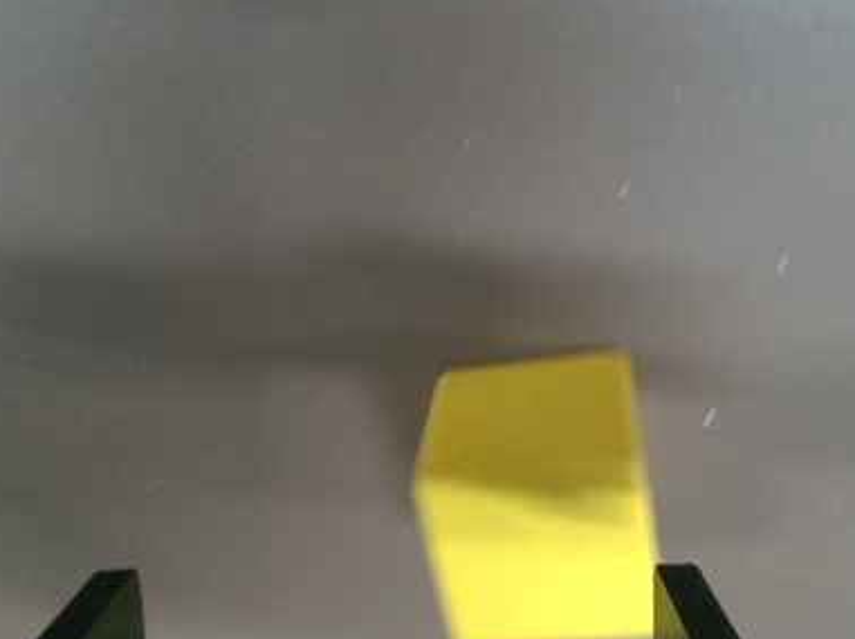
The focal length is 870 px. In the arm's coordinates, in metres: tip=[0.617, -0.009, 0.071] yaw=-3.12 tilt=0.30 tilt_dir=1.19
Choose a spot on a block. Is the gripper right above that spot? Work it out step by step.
Block: at (532, 494)
Spot straight below the gripper: (427, 465)
Gap right in the image ≈ 0.024 m
Gap up in the image ≈ -0.002 m
Image right, in the arm's axes = (cos(yaw), sin(yaw)) = (cos(-3.12), sin(-3.12)) = (-1.000, -0.022)
Image up, in the arm's axes = (-sin(yaw), cos(yaw)) = (0.022, -1.000)
Move = gap right × image right + gap up × image up = 0.024 × (-1.000, -0.022) + (-0.002) × (0.022, -1.000) = (-0.024, 0.001) m
Target = tip + move = (0.617, -0.009) + (-0.024, 0.001) = (0.593, -0.008) m
Length of the move = √((-0.024)² + 0.001²) = 0.024 m
Lined up (within 0.02 m)? 0.024 ≥ 0.02, so no
